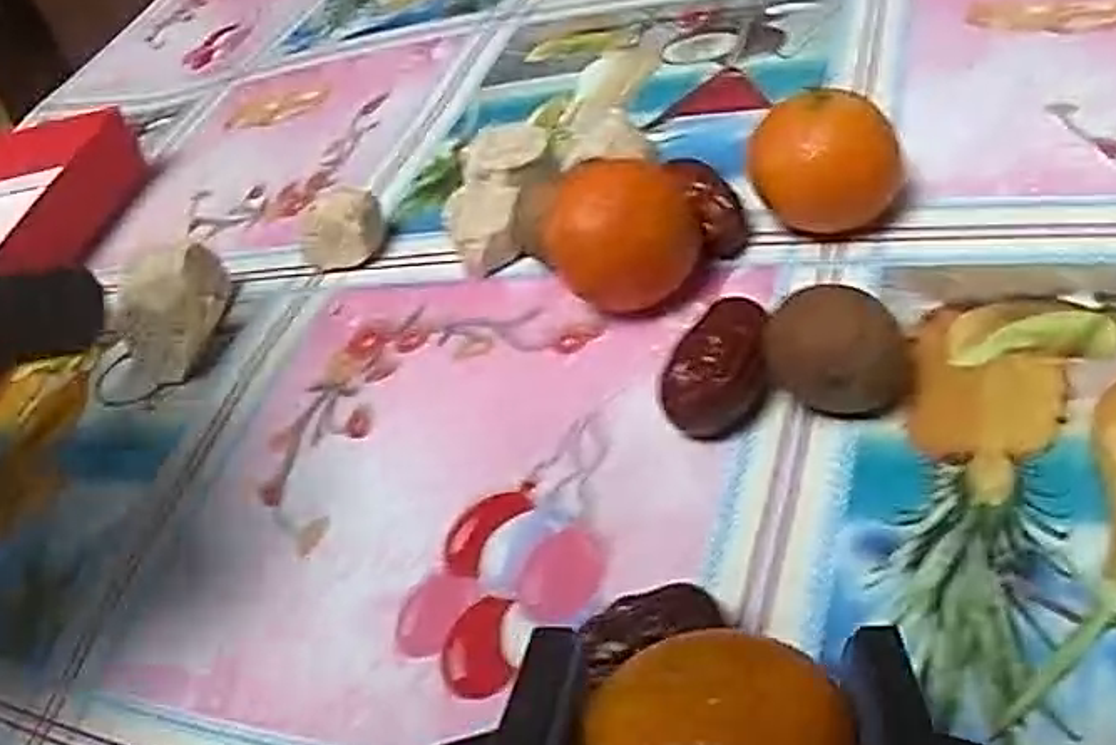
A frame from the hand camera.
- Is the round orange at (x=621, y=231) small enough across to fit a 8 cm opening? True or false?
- true
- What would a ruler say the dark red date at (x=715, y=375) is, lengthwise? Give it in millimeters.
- 28 mm
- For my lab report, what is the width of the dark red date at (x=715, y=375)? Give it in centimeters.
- 1.9 cm
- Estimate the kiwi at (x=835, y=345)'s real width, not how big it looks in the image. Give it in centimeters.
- 2.6 cm
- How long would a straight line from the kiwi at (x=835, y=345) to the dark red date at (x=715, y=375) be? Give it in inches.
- 0.9 in
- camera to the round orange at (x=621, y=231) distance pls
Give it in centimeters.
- 21.2 cm
